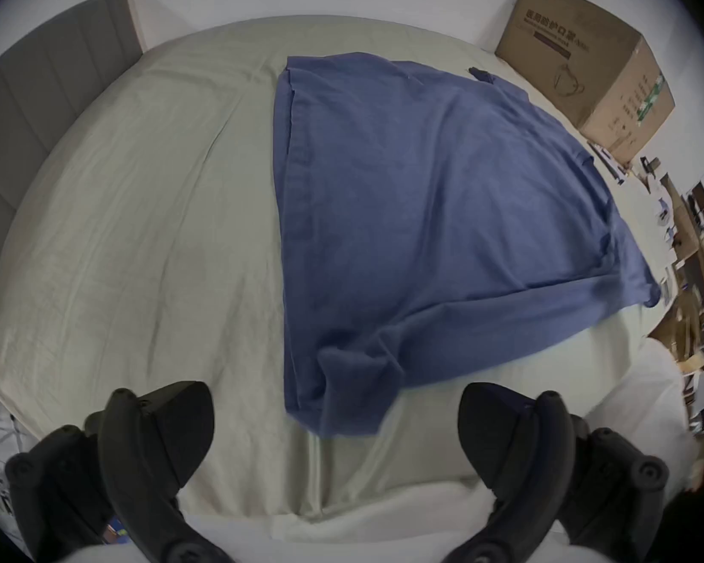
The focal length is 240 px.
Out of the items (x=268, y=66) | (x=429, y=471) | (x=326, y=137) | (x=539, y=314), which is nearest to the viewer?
(x=429, y=471)

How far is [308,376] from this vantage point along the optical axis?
143 millimetres

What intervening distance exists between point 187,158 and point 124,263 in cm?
12.1

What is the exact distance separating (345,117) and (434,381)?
0.267 metres

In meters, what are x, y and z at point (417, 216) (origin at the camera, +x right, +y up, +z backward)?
(0.054, 0.053, -0.189)

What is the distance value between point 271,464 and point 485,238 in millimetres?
241

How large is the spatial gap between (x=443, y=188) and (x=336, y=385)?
0.619 ft

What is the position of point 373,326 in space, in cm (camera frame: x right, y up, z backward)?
(1.4, -3.0, -15.9)

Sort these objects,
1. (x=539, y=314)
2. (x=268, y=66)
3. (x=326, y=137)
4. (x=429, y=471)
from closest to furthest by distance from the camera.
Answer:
(x=429, y=471)
(x=539, y=314)
(x=326, y=137)
(x=268, y=66)

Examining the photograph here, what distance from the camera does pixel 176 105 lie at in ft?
0.709

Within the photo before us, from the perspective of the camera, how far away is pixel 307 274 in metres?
0.162

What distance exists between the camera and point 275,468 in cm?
12.2

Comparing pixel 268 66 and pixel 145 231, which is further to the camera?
pixel 268 66

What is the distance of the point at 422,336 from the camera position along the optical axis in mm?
161

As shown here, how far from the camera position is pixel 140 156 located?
0.588 feet

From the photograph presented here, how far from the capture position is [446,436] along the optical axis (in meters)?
0.143

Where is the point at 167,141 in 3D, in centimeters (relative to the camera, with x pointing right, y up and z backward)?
(-20.8, 15.8, -19.0)

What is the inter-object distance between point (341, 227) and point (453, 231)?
94 mm

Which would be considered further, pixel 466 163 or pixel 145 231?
pixel 466 163

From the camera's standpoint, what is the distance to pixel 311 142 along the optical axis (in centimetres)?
20.4

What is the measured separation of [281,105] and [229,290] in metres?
0.222

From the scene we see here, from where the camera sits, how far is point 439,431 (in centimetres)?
14.4
